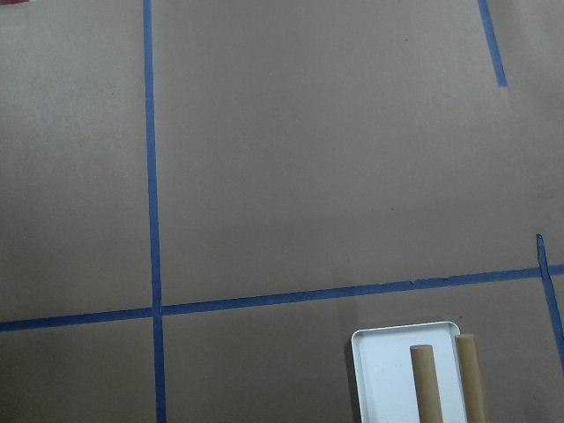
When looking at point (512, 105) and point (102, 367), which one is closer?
point (102, 367)

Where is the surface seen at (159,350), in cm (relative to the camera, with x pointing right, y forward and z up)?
(-12.7, 42.3, -14.1)

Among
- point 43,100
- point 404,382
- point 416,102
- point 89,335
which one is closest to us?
point 404,382

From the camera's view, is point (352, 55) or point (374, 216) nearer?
point (374, 216)

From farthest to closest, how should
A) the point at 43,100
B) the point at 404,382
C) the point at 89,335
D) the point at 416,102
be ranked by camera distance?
1. the point at 43,100
2. the point at 416,102
3. the point at 89,335
4. the point at 404,382

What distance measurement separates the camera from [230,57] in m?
0.49

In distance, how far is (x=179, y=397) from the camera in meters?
0.41

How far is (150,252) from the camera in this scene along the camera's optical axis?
44.5cm

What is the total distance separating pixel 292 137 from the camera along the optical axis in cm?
46.2

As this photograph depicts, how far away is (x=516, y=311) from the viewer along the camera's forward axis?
410 millimetres

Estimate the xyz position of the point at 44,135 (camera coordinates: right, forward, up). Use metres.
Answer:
(-0.280, 0.481, 0.093)

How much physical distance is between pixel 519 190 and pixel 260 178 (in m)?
0.28

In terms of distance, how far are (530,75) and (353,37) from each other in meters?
0.20

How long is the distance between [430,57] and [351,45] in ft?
0.30

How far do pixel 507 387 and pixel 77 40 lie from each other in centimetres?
61.7

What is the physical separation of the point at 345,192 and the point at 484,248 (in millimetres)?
153

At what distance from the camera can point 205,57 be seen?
1.605ft

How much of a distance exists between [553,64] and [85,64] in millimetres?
548

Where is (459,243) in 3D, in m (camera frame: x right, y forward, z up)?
(0.184, 0.427, -0.031)

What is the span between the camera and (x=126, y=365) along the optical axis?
0.42 metres

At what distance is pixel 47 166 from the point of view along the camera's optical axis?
1.552 feet

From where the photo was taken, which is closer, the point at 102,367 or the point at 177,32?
the point at 102,367

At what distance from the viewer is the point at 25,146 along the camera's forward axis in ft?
1.57
